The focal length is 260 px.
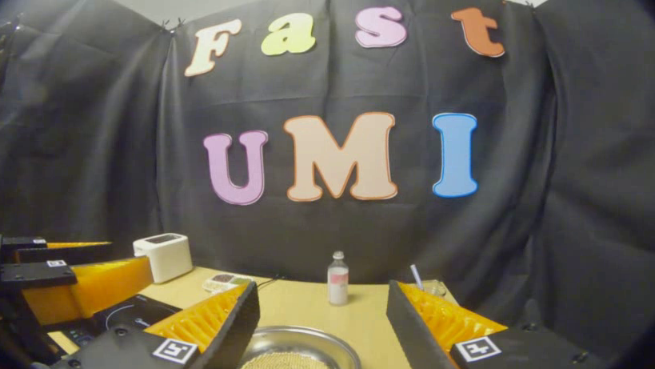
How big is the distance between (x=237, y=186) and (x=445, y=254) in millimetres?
821

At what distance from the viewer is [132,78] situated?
0.827m

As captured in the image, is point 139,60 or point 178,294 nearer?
point 178,294

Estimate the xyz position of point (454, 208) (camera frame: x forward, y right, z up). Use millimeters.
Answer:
(805, 437, -95)

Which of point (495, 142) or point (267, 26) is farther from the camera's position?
point (267, 26)

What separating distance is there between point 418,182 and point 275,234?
1.807 feet

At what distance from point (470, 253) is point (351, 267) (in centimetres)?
44.6

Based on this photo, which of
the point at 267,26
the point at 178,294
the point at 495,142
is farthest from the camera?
the point at 267,26

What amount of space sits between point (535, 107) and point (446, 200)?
1.784 feet

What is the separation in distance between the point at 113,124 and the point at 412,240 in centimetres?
130.1

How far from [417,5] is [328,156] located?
807mm

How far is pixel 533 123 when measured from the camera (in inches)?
27.05

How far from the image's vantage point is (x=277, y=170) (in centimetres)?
89.8

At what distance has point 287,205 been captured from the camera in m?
0.903

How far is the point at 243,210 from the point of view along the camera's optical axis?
93.2 cm

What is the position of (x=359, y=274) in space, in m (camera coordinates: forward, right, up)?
(0.884, 0.117, -0.375)

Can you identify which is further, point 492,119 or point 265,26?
point 265,26

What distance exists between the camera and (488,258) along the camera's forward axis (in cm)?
79.0

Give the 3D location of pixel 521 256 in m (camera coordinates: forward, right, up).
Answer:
(0.758, 0.758, -0.324)

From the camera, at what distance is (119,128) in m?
0.806

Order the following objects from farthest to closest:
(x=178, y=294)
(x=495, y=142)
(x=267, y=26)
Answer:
(x=267, y=26) > (x=495, y=142) > (x=178, y=294)

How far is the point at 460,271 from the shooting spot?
2.682ft

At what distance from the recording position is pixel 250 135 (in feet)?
2.955
